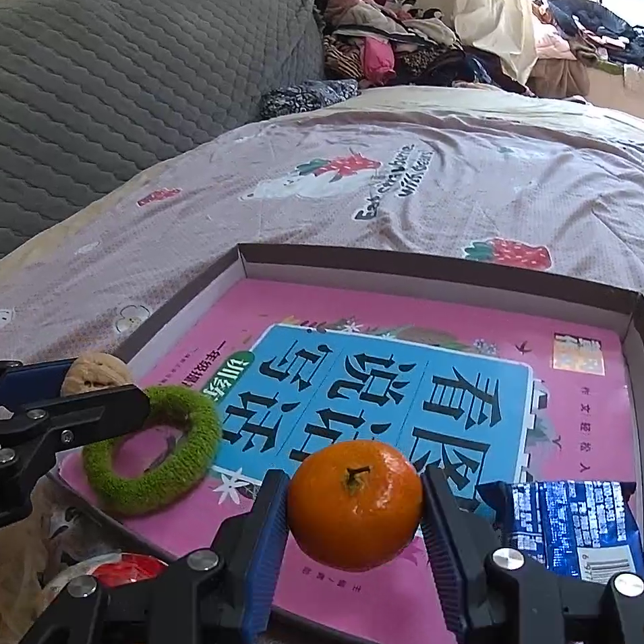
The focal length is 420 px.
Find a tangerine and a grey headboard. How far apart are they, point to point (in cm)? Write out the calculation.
Tangerine: at (355, 500), depth ≈ 10.0 cm
Grey headboard: at (133, 95), depth ≈ 68.2 cm
Offset across the image ≈ 83.8 cm
Depth offset = 68.2 - 10.0 = 58.2 cm
Total distance = sqrt(offset across the image^2 + depth offset^2) = sqrt(83.8^2 + 58.2^2) = 102.0 cm
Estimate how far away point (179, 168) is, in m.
0.611
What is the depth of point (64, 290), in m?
0.353
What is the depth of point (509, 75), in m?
1.603
